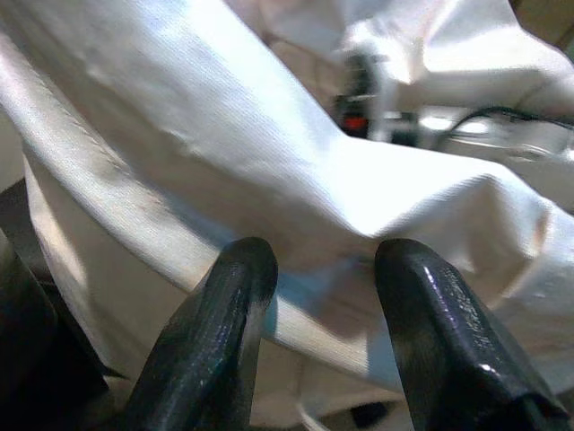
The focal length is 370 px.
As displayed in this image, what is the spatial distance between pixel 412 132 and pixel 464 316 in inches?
8.41

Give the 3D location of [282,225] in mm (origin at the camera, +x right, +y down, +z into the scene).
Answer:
(-3, 2, 99)

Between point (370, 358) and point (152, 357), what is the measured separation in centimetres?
7.0

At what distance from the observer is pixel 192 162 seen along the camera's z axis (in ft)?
0.313

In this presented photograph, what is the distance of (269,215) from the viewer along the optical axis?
3.86 inches

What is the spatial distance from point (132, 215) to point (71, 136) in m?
0.035

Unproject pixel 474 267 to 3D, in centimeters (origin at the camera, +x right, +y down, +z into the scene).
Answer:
(5.3, 1.4, 10.5)

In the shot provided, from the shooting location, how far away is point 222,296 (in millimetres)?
69

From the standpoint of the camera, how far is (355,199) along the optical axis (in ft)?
0.307

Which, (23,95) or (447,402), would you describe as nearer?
(447,402)

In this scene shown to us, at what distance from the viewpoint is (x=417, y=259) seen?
7.9cm

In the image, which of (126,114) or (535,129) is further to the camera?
(535,129)

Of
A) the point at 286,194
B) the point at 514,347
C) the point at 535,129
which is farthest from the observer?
the point at 535,129

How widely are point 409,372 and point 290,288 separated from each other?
44 millimetres

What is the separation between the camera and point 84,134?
4.63 inches

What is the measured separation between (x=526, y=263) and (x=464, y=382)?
0.053 m

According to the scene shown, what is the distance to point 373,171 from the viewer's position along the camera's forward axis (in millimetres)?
98

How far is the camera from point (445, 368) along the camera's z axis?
6.4 centimetres

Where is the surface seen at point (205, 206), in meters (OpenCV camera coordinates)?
(-0.025, -0.003, 0.105)

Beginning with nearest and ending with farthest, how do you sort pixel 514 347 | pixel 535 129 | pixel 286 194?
pixel 514 347 < pixel 286 194 < pixel 535 129

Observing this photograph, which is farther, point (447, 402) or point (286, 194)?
point (286, 194)

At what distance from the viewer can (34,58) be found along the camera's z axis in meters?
0.114

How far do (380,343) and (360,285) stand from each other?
0.021 m
